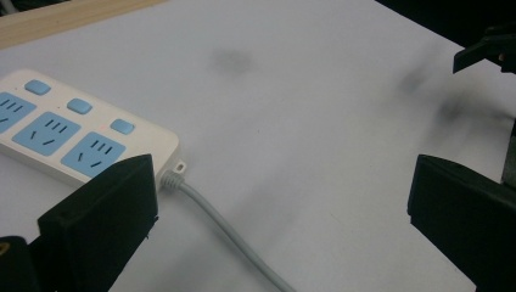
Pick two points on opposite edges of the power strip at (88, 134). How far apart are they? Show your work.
Physical size: about 7.4 cm
Endpoints: (67, 181), (103, 102)
Size in the image = sqrt((103 - 67)^2 + (181 - 102)^2) = 87 px
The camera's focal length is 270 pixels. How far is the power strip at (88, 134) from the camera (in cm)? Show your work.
Depth = focal length * physical size / size in the image = 270 * 7.4 / 87 = 23.0 cm
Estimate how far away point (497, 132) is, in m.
0.368
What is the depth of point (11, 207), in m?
0.199
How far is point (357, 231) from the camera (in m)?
0.242
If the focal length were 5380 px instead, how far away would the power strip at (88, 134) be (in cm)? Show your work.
Depth = focal length * physical size / size in the image = 5380 * 7.4 / 87 = 457.6 cm
